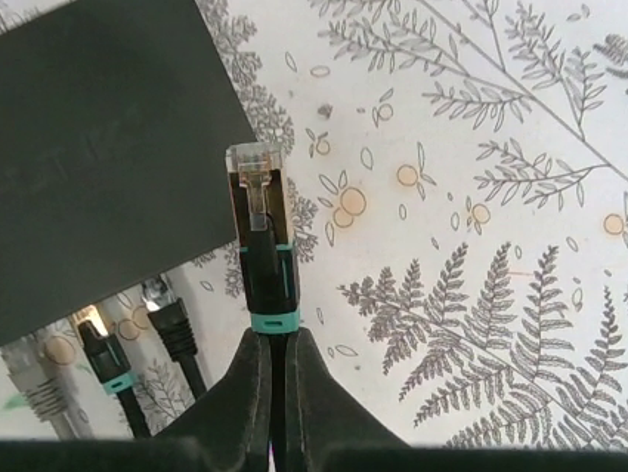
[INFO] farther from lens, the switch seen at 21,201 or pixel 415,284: Pixel 415,284.
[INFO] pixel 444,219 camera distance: 238 mm.
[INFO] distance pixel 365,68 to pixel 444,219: 68 mm.
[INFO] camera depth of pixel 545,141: 240 mm.
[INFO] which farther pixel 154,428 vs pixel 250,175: Pixel 154,428.
